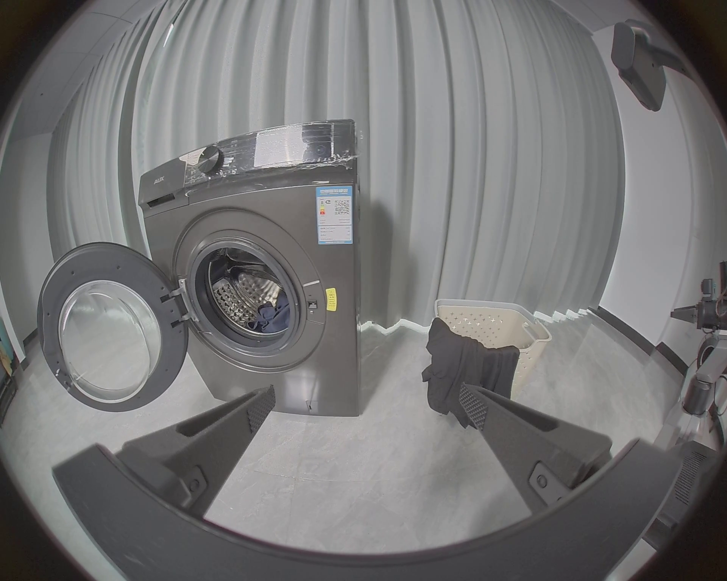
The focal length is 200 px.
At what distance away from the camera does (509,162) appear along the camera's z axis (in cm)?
75.6

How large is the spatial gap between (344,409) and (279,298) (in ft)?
1.533

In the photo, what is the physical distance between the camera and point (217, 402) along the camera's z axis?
622 millimetres

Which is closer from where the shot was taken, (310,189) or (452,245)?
(310,189)

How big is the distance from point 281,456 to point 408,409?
0.474m

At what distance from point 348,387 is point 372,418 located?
8.26 inches

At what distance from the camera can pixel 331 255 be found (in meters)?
0.392

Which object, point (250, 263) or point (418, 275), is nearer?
point (250, 263)

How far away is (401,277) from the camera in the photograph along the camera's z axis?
3.436 ft

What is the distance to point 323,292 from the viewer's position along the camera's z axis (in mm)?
425

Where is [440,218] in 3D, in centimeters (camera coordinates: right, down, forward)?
(37.4, -34.7, 88.3)

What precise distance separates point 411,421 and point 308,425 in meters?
0.367

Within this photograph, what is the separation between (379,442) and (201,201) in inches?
33.01

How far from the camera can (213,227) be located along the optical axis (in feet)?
1.222

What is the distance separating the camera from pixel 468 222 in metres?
0.900

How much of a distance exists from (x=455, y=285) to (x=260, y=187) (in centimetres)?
103.7

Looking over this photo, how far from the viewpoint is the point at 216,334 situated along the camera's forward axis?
0.490 meters

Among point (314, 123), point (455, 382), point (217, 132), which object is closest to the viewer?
point (314, 123)

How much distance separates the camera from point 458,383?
0.494 m

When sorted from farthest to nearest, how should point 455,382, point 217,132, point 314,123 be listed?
point 217,132, point 455,382, point 314,123

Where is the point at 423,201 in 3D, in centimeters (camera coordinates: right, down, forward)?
(29.8, -43.8, 90.7)

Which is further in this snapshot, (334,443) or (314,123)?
(334,443)

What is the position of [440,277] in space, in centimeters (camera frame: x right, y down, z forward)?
(44.7, -7.1, 108.9)
